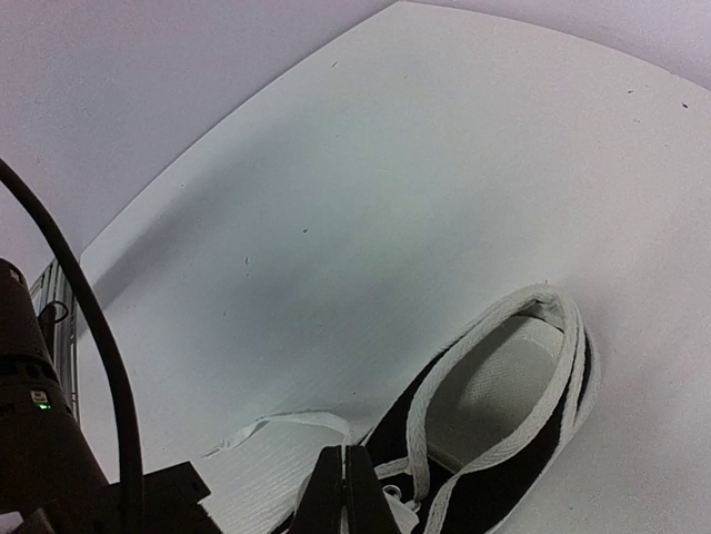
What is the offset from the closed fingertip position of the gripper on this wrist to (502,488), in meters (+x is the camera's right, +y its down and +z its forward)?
(0.057, 0.028, 0.021)

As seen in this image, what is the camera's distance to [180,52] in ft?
1.495

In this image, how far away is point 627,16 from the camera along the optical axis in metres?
0.261

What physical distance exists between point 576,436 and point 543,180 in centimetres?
17.7

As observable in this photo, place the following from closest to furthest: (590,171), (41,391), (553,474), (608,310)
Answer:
(41,391), (553,474), (608,310), (590,171)

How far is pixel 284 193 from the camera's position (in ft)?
1.207

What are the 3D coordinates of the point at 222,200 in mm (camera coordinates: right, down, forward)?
(-142, -76, 414)

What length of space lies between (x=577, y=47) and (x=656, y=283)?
0.929ft

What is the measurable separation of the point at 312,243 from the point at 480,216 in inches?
5.35

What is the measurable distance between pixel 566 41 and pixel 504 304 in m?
0.367

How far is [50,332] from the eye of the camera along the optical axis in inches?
16.77

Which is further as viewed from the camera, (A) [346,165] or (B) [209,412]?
(A) [346,165]

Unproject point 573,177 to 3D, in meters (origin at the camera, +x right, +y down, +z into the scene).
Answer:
(0.165, -0.066, 0.240)

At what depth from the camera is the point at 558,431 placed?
11.9 cm

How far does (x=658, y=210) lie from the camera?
0.197 metres

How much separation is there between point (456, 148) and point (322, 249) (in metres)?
0.141

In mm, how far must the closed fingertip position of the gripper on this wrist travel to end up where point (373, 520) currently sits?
33

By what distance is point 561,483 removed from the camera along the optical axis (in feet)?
0.498

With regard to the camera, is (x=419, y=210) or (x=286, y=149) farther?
(x=286, y=149)

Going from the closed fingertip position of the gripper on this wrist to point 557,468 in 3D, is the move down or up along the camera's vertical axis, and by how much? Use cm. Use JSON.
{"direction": "down", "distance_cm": 5.1}

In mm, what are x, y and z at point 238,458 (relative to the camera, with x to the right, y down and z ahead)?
(-76, 132, 235)

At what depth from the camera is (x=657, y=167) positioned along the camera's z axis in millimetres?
211

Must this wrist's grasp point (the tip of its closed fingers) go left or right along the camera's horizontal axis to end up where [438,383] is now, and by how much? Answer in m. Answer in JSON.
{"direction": "right", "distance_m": 0.036}

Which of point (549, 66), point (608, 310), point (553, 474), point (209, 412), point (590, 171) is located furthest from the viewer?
point (549, 66)

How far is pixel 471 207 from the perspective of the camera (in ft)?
0.871

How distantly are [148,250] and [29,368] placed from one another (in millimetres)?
373

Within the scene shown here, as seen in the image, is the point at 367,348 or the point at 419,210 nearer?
the point at 367,348
